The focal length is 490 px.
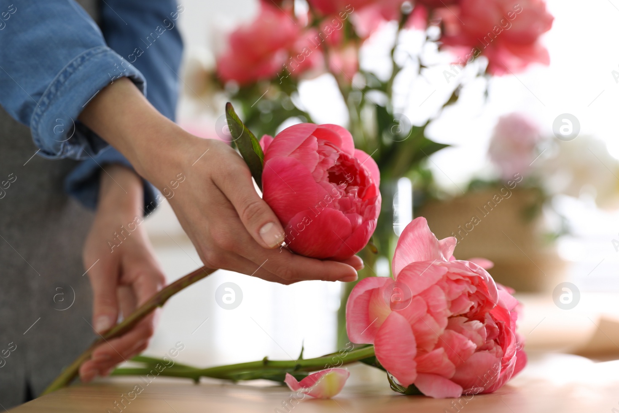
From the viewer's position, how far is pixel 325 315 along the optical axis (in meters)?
0.83

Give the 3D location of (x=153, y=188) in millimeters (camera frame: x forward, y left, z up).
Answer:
(619, 197, 23)

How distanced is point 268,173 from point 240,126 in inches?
1.3

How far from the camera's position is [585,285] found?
4.99ft

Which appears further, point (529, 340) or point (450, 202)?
point (450, 202)

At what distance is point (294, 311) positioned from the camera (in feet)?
6.47

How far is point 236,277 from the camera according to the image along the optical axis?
2.12 m

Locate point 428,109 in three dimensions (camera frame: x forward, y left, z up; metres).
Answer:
(1.09, -0.27, 0.22)

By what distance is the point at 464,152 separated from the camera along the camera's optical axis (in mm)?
1584

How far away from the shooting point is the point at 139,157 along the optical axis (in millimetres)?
328

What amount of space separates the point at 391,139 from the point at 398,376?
0.37 meters

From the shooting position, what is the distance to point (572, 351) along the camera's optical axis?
0.51 m

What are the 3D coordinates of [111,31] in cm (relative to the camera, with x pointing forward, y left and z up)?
(68, 28, 24)

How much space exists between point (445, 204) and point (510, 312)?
0.73m

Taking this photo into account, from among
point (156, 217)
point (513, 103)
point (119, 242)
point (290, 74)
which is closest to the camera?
point (119, 242)

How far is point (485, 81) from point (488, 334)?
376mm

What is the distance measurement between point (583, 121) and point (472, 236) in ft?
1.83

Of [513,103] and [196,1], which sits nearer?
[513,103]

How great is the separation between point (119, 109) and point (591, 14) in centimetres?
157

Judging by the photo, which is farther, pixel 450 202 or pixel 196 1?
pixel 196 1

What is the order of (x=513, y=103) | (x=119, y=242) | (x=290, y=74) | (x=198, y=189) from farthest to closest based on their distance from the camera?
(x=513, y=103)
(x=290, y=74)
(x=119, y=242)
(x=198, y=189)

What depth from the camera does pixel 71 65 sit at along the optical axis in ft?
1.16

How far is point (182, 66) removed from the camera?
0.92 m
